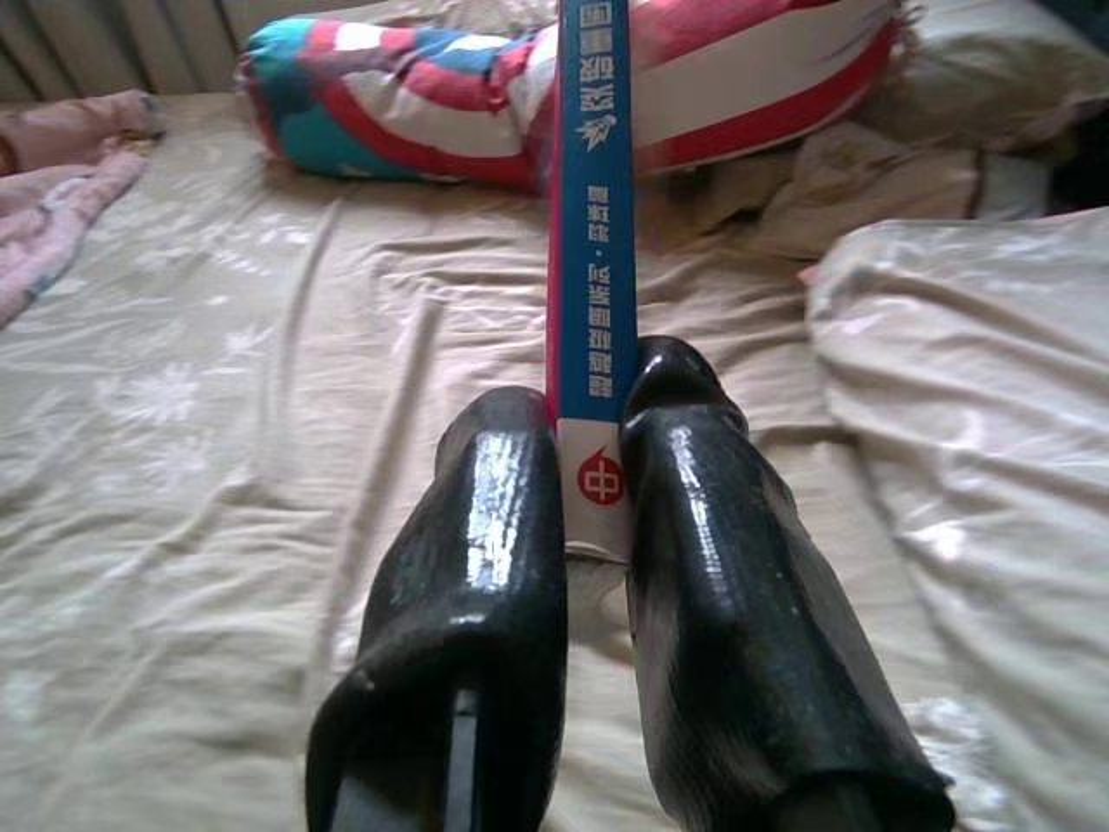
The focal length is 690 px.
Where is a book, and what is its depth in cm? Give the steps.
Position in the image: (593, 224)
Opposite edges: (550, 280), (635, 280)
Size in pixels = 635 - 550 = 85 px
True size ≈ 1.2 cm
Distance = focal length × true size / size in pixels = 690 × 1.2 / 85 = 9.7 cm
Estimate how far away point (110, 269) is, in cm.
87.2
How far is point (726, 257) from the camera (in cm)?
77.8
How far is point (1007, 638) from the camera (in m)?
0.358
